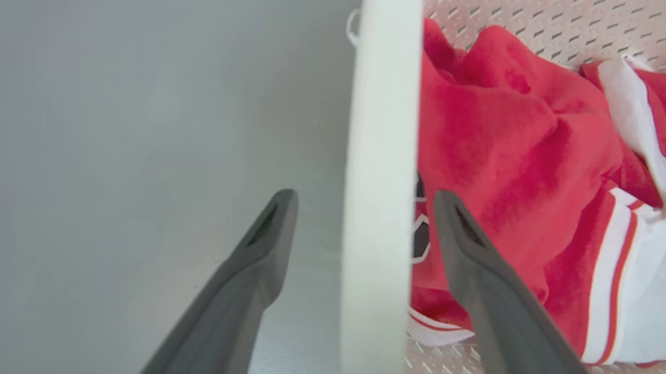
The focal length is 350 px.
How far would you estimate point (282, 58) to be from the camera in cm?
22.1

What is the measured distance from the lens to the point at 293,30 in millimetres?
221

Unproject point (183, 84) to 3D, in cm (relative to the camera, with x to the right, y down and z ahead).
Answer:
(-9.2, -6.3, 21.8)

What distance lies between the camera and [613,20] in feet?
0.54

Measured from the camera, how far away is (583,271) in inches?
5.59

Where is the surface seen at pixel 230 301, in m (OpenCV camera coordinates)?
(-0.021, 0.024, 0.074)

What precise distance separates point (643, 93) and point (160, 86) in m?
0.27

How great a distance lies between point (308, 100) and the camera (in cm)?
21.9

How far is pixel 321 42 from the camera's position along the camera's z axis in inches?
8.63

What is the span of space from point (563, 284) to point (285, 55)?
0.20 meters

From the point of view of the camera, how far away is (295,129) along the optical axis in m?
0.22

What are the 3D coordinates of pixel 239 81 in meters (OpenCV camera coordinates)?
(-0.058, -0.066, 0.220)

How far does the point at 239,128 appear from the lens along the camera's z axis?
0.22 meters

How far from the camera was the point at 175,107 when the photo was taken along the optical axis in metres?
0.22
